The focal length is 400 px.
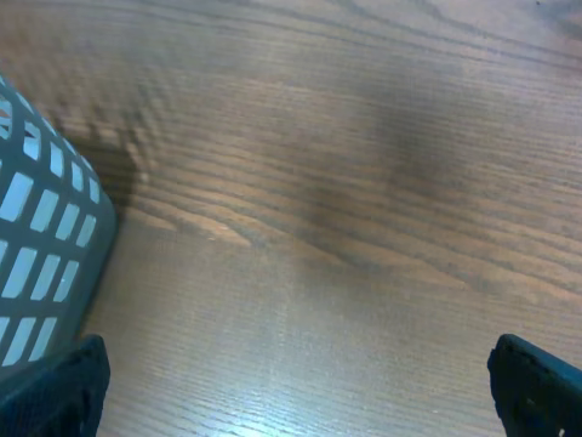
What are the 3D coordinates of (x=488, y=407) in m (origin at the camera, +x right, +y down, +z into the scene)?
(0.129, 0.124, 0.254)

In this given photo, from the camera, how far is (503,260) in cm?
28.0

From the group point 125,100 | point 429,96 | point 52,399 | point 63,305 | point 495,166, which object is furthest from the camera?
point 125,100

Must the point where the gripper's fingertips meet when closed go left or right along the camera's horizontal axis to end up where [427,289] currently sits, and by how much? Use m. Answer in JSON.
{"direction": "right", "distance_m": 0.097}

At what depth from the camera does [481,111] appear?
31.6 cm

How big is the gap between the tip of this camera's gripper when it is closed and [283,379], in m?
0.193

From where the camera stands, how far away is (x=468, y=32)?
1.112ft

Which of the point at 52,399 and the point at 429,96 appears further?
the point at 429,96

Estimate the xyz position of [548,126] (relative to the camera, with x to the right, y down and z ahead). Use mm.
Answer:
(203, -72, 306)

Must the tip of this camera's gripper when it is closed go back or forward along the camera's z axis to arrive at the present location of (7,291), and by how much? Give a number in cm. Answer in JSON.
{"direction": "forward", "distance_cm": 10.5}

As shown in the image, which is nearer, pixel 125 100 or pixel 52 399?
pixel 52 399

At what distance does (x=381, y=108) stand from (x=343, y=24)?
0.093m

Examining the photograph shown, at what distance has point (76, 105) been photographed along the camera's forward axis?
358mm

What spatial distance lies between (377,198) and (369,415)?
154mm

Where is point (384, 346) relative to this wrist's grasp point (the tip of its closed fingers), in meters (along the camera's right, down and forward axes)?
(0.065, 0.055, 0.176)

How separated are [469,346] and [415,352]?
3.7 centimetres

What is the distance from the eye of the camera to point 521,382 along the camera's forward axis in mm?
77

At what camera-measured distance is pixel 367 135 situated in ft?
1.049

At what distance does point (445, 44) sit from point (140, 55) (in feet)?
0.906

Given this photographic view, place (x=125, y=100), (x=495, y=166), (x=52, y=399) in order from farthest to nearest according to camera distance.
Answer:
(x=125, y=100) → (x=495, y=166) → (x=52, y=399)

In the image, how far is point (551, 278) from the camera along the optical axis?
0.273 metres

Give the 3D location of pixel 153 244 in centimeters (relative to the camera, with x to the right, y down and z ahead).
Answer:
(-10.8, 2.0, 31.0)

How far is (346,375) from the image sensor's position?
0.881 ft

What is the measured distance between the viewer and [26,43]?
0.386 meters

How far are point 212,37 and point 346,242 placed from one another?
229 millimetres

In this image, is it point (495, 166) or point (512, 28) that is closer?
point (495, 166)

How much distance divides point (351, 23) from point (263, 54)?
0.274 ft
